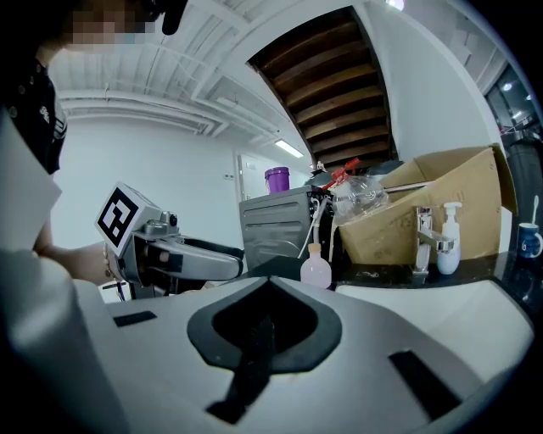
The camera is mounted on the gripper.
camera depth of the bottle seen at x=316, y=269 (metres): 0.28
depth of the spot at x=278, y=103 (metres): 1.61
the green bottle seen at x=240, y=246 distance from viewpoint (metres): Not in this picture.
